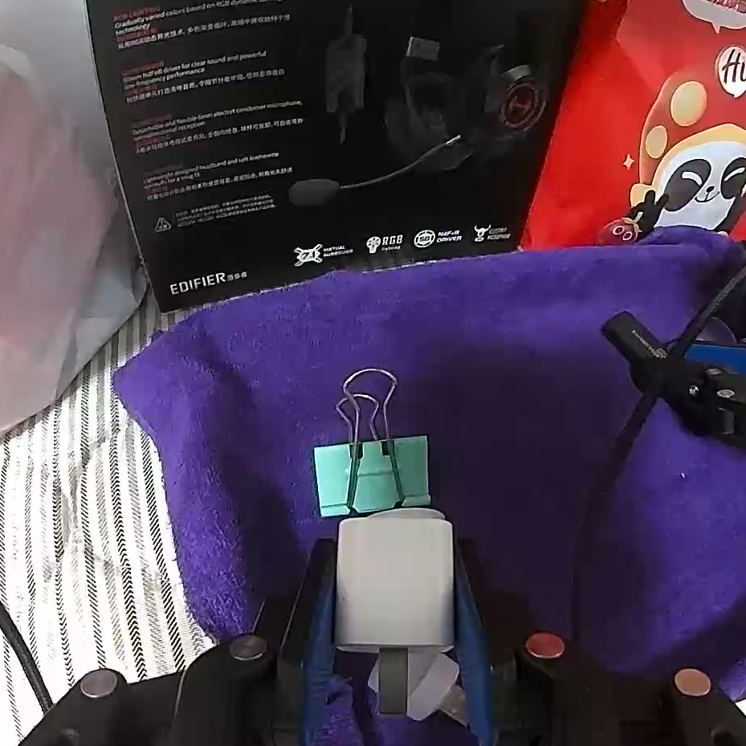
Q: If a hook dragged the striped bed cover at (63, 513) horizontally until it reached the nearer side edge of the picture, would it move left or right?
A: Left
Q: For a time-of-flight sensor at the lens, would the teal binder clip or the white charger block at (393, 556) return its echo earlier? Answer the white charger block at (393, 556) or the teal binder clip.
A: The white charger block
